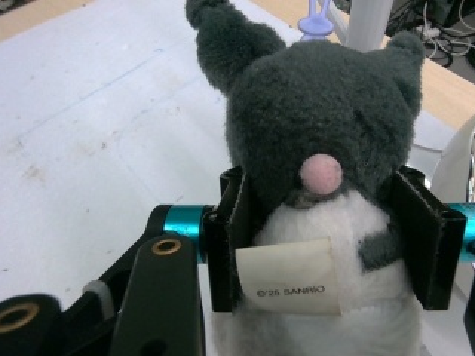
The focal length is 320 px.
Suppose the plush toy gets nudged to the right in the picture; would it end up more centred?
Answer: no
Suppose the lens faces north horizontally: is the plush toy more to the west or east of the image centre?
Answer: east
